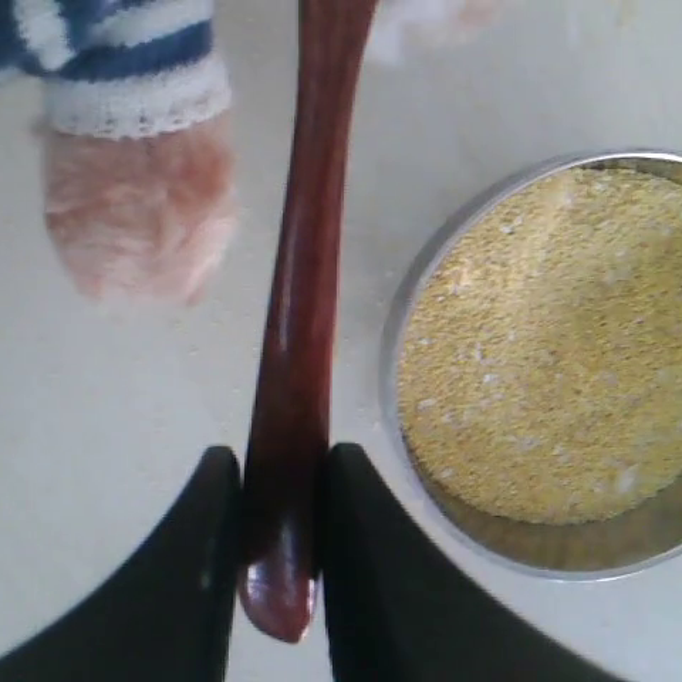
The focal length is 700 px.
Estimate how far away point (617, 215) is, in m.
0.228
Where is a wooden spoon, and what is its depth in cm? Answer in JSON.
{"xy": [291, 415], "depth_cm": 11.2}
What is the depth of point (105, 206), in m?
0.160
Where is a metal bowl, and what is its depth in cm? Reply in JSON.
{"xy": [594, 550], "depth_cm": 24.0}
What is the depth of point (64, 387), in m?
0.268
